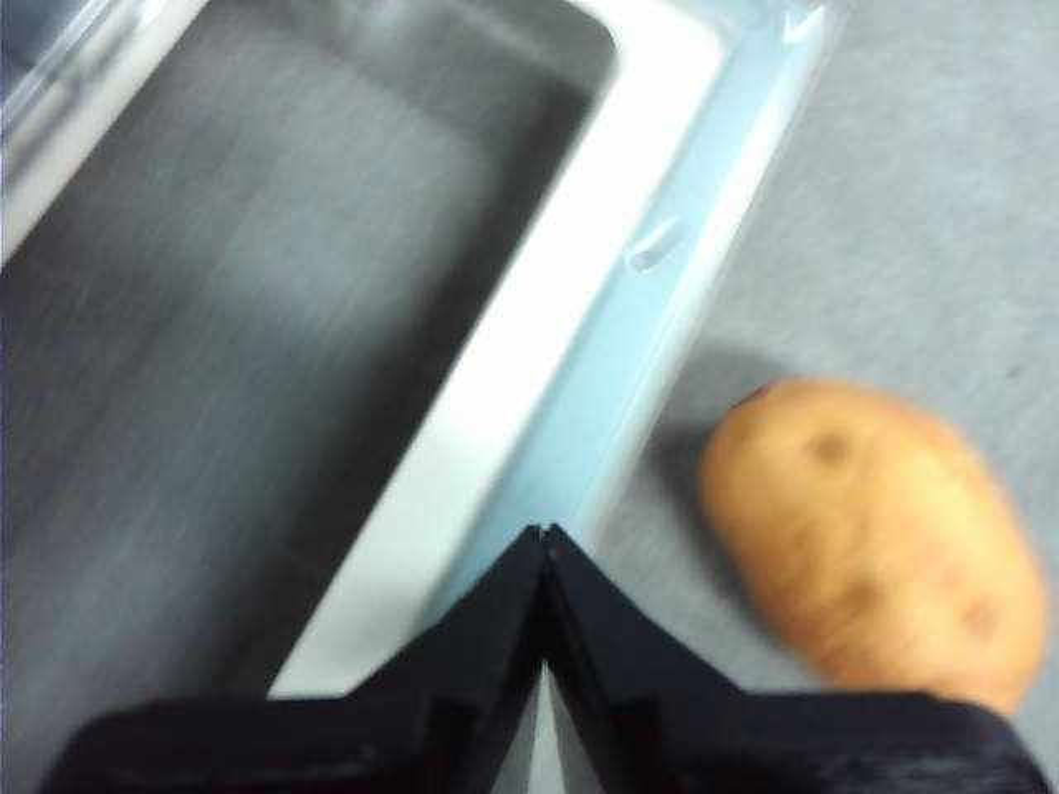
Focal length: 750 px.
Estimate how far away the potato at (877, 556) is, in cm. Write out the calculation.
Physical size ~ 6.9 cm
Endpoints: (770, 628), (995, 478)
Size in pixels = sqrt((995 - 770)**2 + (628 - 478)**2) = 270 px
Distance from the camera = focal length * physical size / size in pixels = 750 * 6.9 / 270 = 19.2 cm
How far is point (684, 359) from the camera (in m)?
0.218
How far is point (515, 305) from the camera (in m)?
0.171
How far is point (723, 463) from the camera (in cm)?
18.9
